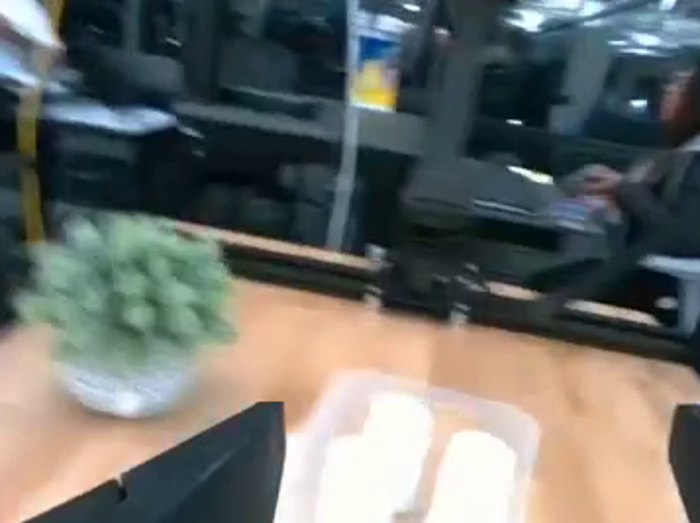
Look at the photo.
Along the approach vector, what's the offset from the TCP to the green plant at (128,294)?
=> Approximately 30.9 centimetres.
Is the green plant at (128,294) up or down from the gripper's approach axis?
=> Down.
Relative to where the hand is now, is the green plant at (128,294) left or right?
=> Left.
